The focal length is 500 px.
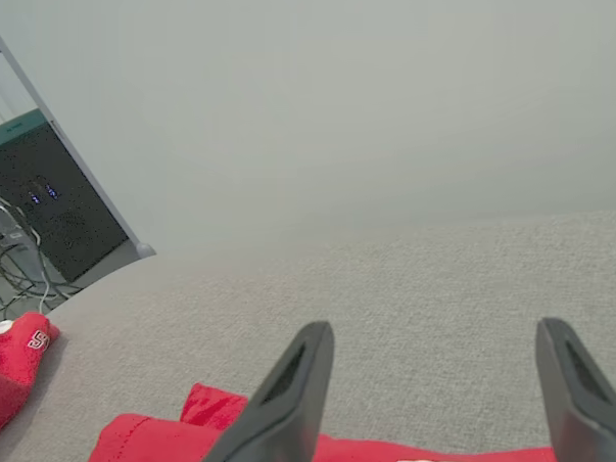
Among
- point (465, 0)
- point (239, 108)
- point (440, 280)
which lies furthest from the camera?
point (239, 108)

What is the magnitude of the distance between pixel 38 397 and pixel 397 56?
483mm

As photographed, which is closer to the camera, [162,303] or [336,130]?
[162,303]

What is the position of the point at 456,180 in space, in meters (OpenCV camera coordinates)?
(0.193, -0.068, 0.648)

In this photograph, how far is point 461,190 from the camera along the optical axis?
2.142 ft

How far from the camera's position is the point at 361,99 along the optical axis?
660 millimetres

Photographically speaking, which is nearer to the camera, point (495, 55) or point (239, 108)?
point (495, 55)

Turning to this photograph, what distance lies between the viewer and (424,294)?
0.312 metres

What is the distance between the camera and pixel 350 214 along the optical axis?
2.552 feet

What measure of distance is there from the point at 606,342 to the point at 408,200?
1.639ft

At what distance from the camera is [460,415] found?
0.709ft

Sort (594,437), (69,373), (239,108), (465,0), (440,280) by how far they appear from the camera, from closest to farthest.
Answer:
(594,437), (440,280), (69,373), (465,0), (239,108)

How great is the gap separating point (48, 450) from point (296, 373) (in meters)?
0.313

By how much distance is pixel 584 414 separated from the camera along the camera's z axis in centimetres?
7.0

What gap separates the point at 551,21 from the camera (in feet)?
1.609

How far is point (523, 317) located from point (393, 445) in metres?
0.105

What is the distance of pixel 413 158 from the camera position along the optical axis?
66.5cm

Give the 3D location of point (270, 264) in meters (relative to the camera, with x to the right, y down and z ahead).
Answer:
(-0.032, 0.029, 0.457)

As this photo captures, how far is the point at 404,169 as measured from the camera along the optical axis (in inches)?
26.83

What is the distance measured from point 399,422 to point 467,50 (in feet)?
1.503

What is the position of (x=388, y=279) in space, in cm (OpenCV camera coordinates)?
(5.5, 3.4, 34.6)

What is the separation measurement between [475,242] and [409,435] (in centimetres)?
16.9
